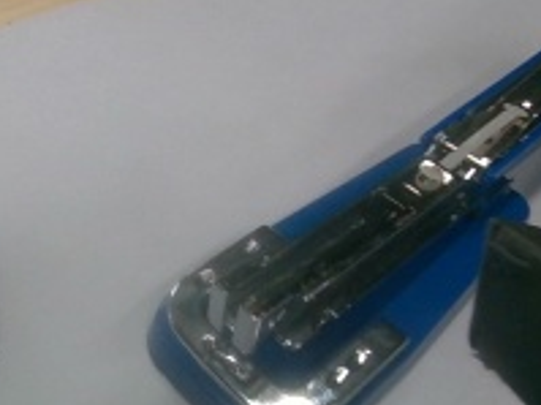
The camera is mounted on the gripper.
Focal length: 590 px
In terms of depth, which comes first from the camera: the surface at column 387, row 63 or the surface at column 357, row 224? -> The surface at column 357, row 224.
What depth does the camera see the surface at column 25, row 256 at? -> 7.0 inches.
What depth would a depth sensor at the camera report for the surface at column 6, row 99? -> 9.2 inches.
is the camera less than 3 inches away from the surface at column 458, row 240 -> No.
Is the camera more than 4 inches away from the surface at column 80, row 221? -> Yes.
Camera distance of the surface at column 441, row 4? -> 13.5 inches.
